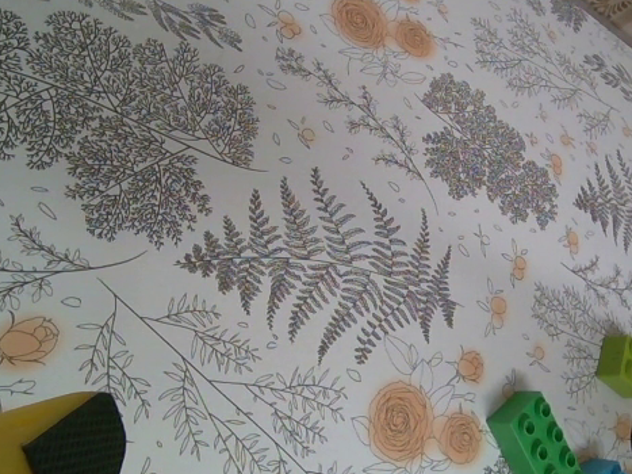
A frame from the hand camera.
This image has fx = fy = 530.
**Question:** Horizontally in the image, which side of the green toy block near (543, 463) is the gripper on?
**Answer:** Left

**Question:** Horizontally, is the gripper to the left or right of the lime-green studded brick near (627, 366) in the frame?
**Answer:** Left

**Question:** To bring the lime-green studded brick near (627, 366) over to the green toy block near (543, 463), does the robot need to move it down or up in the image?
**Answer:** Down

